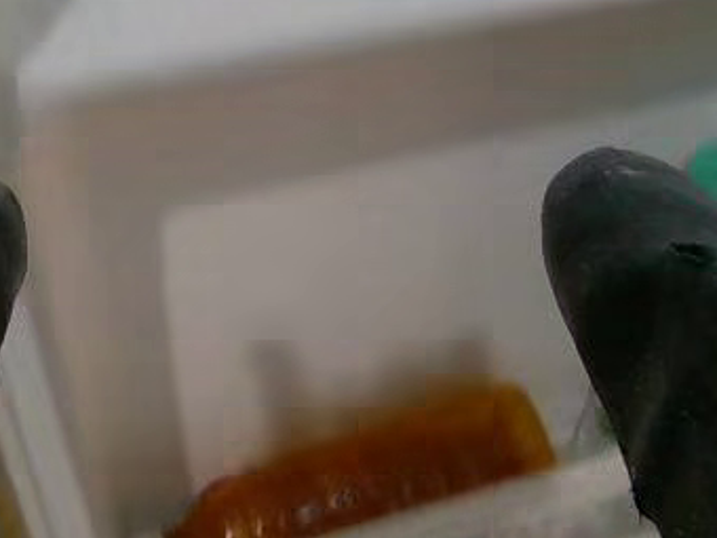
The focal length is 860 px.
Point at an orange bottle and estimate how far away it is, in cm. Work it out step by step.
Pixel: (473, 435)
Edge pixels: (173, 526), (536, 416)
Size in pixels = sqrt((536 - 173)**2 + (526 - 416)**2) = 379 px
Actual size ~ 17.9 cm
Depth = focal length * actual size / size in pixels = 860 * 17.9 / 379 = 40.6 cm
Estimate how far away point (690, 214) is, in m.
0.078
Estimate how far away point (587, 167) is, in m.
0.094
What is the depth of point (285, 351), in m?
0.377
